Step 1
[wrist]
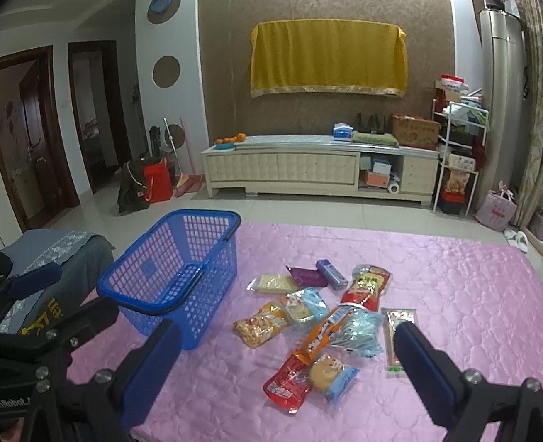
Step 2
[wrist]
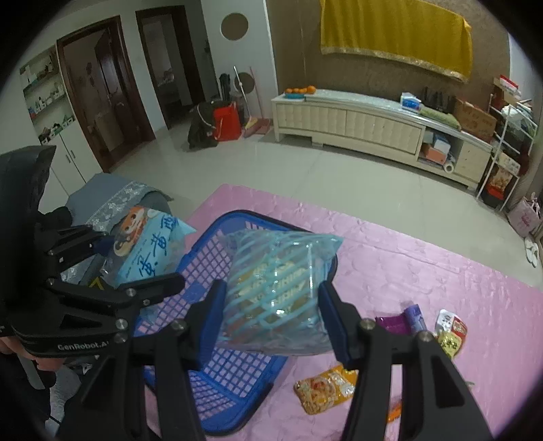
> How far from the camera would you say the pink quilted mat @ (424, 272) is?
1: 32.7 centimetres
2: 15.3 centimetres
1: 32.7 centimetres
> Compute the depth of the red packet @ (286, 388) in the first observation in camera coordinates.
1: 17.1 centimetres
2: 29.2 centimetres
2: 29.2 centimetres
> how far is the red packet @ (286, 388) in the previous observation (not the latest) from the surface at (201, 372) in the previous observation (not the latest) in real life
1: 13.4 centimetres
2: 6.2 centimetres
1: 13.4 centimetres
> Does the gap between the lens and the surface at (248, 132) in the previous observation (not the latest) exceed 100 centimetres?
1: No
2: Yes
2: Yes
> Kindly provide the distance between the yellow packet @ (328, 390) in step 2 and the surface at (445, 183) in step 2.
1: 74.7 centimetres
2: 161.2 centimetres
2: 161.2 centimetres
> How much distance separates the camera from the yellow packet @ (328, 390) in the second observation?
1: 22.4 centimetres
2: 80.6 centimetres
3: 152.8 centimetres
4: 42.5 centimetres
1: 22.4 centimetres
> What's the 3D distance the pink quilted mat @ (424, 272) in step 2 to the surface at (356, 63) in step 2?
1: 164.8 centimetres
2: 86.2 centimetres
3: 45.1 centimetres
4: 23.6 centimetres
1: 164.8 centimetres
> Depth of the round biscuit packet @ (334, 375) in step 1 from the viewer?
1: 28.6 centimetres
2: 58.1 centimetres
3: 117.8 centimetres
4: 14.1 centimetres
1: 28.6 centimetres
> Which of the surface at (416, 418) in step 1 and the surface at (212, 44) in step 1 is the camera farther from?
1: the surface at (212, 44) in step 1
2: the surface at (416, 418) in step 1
1: the surface at (212, 44) in step 1
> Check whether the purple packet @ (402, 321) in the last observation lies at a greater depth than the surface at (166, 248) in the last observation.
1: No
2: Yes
2: Yes
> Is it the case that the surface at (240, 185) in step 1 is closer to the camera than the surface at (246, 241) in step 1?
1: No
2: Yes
1: No
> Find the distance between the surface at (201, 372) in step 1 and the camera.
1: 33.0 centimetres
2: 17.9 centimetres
1: 33.0 centimetres
